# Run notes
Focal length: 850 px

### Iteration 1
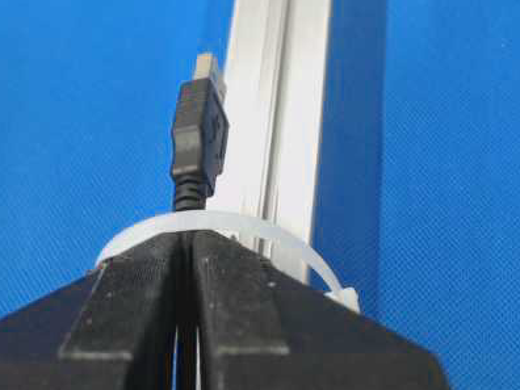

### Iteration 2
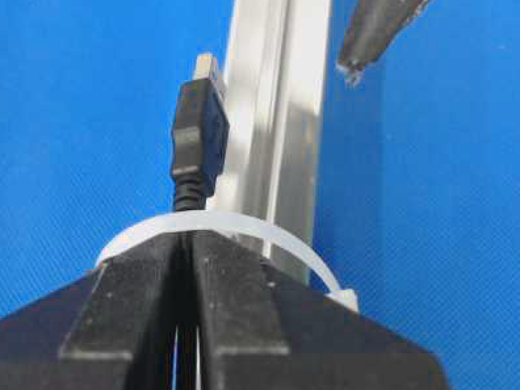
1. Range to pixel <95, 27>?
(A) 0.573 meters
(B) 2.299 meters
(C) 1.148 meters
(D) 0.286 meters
(D)
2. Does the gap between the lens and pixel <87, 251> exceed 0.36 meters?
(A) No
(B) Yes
(A)
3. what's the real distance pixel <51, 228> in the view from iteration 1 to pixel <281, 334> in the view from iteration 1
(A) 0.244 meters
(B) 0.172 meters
(B)
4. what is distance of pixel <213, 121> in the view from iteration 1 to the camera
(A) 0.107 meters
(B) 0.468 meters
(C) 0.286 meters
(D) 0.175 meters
(D)
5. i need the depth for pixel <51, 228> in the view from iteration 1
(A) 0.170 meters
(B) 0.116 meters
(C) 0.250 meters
(C)
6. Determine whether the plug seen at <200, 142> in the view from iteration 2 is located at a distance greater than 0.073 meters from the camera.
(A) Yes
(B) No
(A)
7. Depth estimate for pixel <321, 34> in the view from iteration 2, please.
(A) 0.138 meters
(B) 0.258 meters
(B)
